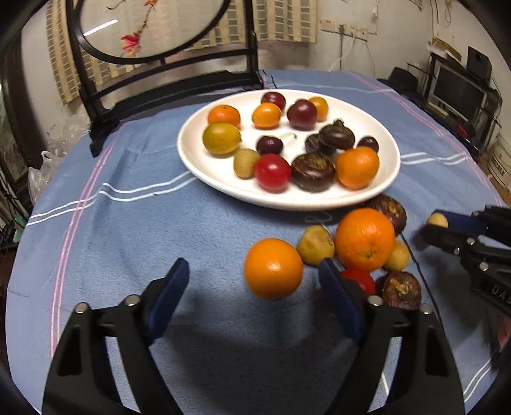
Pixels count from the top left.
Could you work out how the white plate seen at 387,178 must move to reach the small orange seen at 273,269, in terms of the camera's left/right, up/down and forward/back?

10.3 cm left, 5.9 cm down and 3.4 cm back

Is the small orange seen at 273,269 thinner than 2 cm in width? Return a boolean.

false

